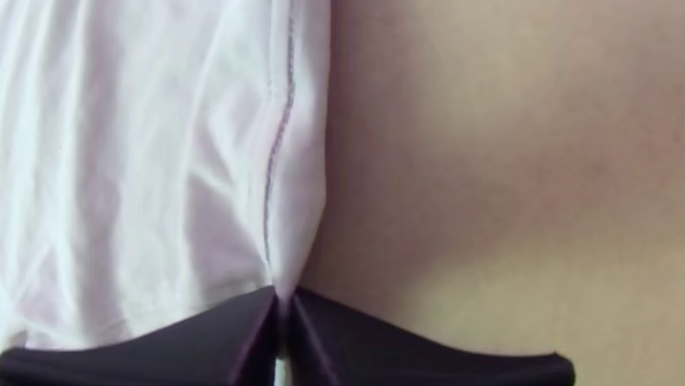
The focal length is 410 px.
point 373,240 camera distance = 12.2 centimeters
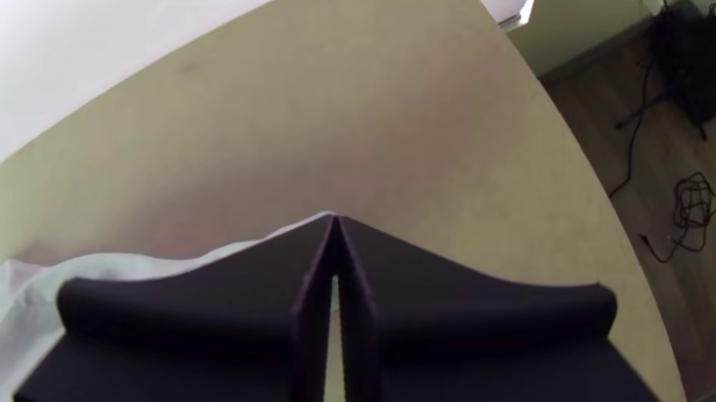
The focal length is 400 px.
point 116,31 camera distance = 37.3 centimeters
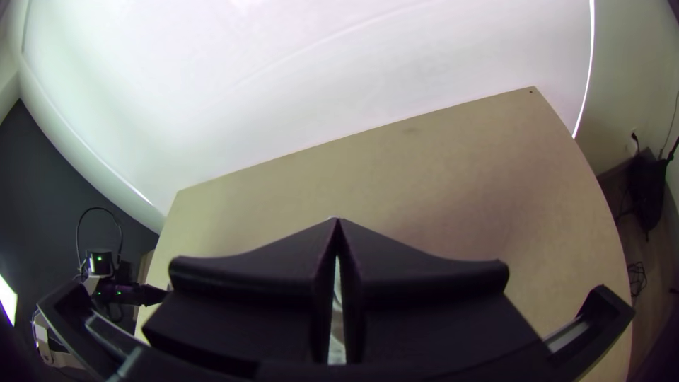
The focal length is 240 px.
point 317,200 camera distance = 47.2 centimeters
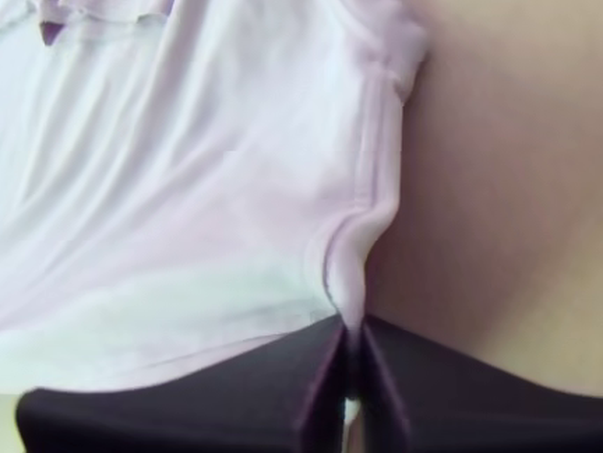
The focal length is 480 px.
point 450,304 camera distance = 17.6 centimeters
